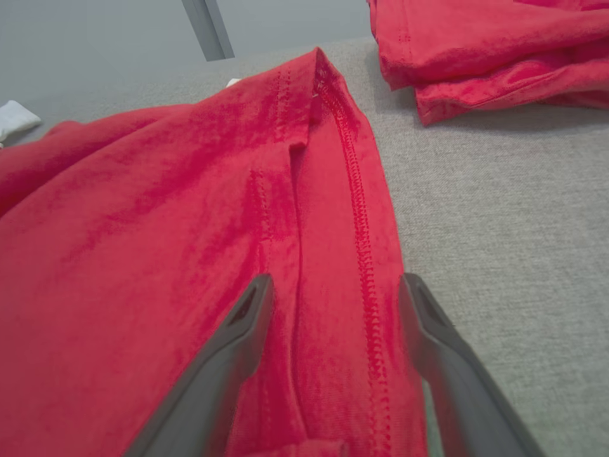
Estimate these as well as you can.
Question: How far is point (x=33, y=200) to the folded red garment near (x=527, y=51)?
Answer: Around 22.9 cm

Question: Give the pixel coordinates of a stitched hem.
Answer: (x=360, y=209)

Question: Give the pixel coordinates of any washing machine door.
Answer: Can't see any washing machine door

